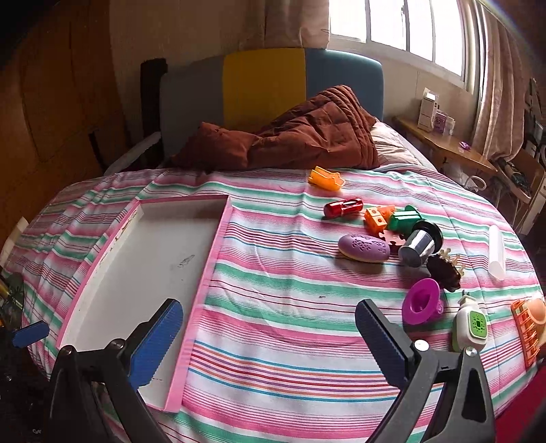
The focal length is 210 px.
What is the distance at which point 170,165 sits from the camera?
492mm

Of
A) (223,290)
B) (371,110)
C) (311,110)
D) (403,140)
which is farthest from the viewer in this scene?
(371,110)

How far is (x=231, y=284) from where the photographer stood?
0.240m

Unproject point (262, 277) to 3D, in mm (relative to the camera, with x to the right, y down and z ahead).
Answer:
(-7, 48, 252)

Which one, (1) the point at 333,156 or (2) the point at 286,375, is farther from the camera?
(1) the point at 333,156

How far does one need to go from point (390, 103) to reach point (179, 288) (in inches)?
54.71

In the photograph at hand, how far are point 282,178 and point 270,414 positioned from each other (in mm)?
396

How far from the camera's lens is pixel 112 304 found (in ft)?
0.699

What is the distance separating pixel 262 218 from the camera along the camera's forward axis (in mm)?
330

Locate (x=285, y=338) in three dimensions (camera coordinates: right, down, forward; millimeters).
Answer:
(18, 102, 194)

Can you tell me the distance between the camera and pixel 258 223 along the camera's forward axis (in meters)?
0.322

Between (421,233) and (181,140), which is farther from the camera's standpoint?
(181,140)

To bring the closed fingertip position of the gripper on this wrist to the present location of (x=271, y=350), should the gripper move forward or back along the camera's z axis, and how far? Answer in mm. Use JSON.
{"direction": "forward", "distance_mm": 56}

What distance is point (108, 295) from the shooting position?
8.79 inches

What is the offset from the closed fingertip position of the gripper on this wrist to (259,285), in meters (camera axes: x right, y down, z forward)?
(-0.012, 0.020, 0.113)

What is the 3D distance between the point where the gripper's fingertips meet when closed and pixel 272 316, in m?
0.096

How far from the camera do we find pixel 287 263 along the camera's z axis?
0.868 feet

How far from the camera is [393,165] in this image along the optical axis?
45.6cm

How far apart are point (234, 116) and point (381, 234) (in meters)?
0.859

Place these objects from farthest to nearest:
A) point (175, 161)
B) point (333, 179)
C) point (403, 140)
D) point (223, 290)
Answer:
point (403, 140), point (175, 161), point (333, 179), point (223, 290)

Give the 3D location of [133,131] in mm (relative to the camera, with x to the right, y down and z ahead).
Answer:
(-995, -787, 1159)

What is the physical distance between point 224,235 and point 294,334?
0.538ft

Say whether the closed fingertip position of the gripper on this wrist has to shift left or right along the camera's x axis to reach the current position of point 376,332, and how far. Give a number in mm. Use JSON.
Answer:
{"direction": "right", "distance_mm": 48}

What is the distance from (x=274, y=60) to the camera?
683 millimetres

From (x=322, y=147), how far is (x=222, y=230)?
29.2 cm

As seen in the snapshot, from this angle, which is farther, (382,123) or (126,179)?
(382,123)

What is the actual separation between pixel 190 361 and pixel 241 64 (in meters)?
1.060
